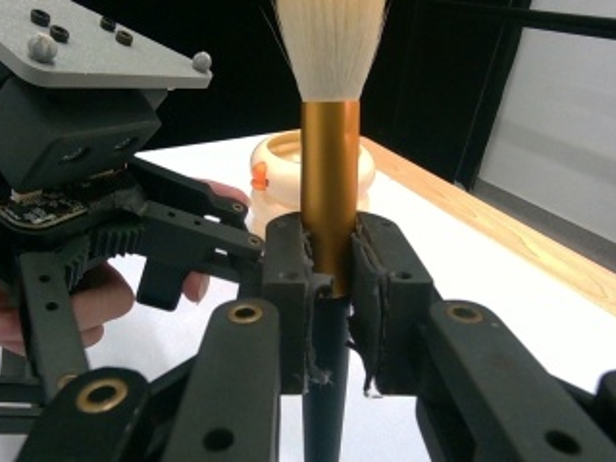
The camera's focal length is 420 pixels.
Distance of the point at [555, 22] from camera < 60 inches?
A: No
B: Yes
B
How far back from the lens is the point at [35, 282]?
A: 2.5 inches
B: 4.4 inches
B
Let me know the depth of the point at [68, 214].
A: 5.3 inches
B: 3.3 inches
A
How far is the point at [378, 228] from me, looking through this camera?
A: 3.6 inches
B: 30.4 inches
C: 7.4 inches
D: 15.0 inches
A
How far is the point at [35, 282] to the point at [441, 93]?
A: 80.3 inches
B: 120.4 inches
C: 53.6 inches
C
